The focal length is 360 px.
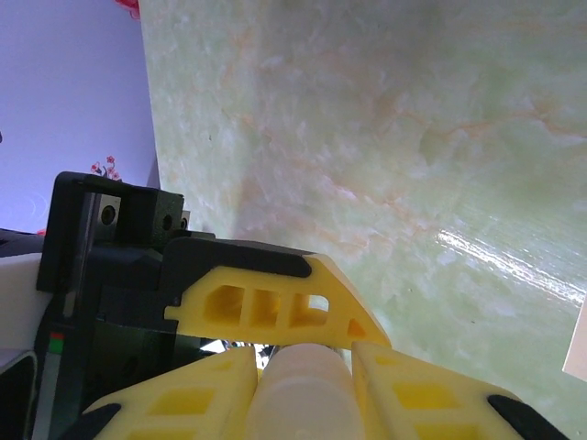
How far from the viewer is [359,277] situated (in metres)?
0.27

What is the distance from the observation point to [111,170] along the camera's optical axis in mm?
621

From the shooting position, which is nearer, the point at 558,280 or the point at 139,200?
the point at 139,200

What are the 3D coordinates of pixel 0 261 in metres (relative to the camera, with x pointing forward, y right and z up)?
(0.090, -0.075, -0.010)

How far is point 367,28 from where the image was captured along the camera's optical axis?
0.692 feet

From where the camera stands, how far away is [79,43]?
0.52 m

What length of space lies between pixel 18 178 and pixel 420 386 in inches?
25.76

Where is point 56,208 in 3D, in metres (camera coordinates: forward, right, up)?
(0.099, -0.067, 0.003)

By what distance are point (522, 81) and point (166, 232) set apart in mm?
164

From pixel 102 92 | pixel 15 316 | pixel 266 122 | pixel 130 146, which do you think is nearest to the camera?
pixel 15 316

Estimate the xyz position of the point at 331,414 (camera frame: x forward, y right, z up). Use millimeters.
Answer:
(73, 7, -40)

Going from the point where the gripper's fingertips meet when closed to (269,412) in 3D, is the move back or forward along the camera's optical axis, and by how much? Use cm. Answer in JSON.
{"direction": "back", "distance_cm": 1.9}

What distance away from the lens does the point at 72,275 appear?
0.10m

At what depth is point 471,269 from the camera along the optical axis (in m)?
0.20

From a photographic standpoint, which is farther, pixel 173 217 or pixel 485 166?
pixel 485 166

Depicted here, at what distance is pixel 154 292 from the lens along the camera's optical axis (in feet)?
0.31

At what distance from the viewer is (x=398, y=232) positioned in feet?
0.76

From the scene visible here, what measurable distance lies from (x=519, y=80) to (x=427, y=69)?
47 millimetres

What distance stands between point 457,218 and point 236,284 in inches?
5.82

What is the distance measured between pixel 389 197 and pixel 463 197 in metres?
0.05

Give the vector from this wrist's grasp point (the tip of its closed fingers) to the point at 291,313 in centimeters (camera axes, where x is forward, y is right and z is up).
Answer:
(0.7, -0.3, 1.1)

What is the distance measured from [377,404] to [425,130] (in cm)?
16.9

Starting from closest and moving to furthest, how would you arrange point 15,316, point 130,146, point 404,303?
point 15,316
point 404,303
point 130,146

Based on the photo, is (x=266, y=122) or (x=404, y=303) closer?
(x=404, y=303)

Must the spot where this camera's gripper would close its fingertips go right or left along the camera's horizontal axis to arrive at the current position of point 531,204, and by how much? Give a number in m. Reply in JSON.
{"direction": "right", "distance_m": 0.109}

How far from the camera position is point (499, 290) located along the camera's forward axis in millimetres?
190

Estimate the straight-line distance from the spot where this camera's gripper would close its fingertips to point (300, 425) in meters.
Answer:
0.02
